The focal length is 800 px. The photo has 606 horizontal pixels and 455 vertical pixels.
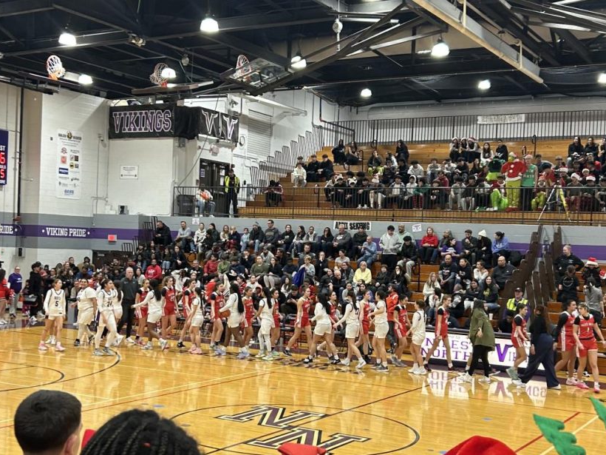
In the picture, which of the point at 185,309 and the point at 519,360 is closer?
the point at 519,360

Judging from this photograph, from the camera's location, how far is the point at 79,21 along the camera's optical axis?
72.6ft

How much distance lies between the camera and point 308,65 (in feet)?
68.2

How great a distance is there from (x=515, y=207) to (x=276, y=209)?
8344 mm

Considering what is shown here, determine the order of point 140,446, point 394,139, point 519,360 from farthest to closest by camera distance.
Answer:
point 394,139 > point 519,360 > point 140,446

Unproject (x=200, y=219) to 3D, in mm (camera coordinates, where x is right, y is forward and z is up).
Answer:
(-3560, 27649, 283)

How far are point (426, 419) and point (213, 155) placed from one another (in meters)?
19.9

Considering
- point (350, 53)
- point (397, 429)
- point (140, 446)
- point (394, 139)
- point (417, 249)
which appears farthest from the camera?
point (394, 139)

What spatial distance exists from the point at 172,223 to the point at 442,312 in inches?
548

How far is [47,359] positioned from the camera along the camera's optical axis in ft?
54.5

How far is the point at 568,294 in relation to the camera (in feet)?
61.1

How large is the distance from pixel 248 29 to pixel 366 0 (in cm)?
466

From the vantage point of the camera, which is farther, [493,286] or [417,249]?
[417,249]

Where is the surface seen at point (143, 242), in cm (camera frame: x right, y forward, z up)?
(-564, 2814, -52)

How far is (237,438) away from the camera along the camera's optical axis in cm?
993

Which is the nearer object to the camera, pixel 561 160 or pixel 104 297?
pixel 104 297

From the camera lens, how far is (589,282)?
1854cm

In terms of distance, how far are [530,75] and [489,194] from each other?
5.28m

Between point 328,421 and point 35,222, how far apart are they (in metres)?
19.0

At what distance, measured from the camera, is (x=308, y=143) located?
110 ft

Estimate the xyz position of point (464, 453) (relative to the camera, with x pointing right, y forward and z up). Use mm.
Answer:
(390, 1924, -544)

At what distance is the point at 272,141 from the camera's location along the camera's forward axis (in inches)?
1276

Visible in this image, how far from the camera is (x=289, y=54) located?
74.6ft
